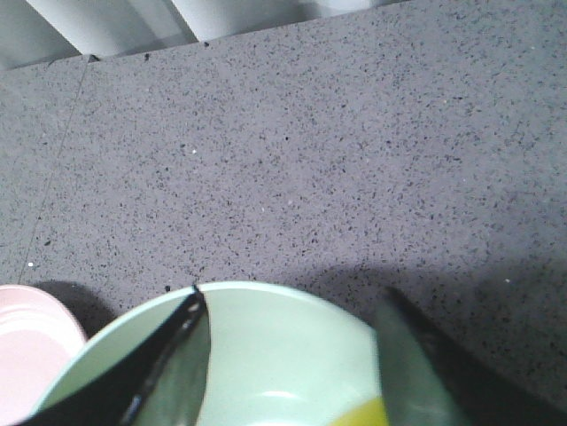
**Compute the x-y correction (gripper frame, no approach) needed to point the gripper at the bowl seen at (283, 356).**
0.001 m to the left / 0.082 m down

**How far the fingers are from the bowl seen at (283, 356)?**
approximately 0.118 m

